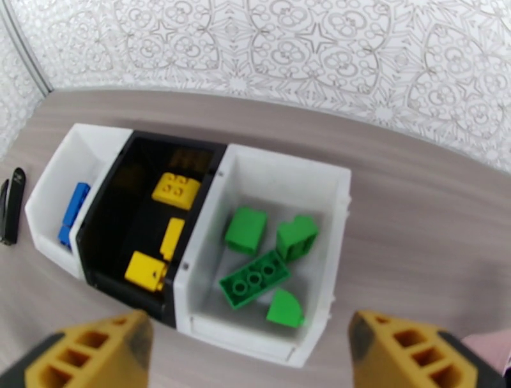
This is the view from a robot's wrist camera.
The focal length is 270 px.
1. how far r the fingers from the black bin @ (x=108, y=242)
(Unit: mm) Just the number.
239
